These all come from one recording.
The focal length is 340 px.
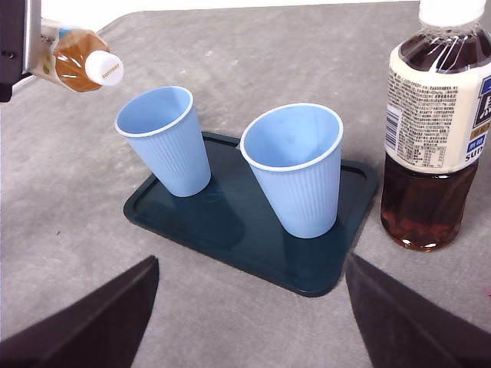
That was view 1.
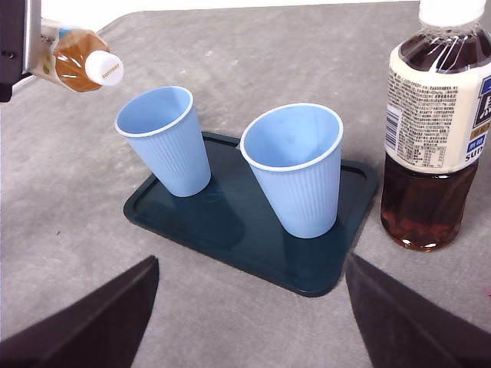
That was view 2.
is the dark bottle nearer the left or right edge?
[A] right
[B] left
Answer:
A
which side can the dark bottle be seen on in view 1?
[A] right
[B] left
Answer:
A
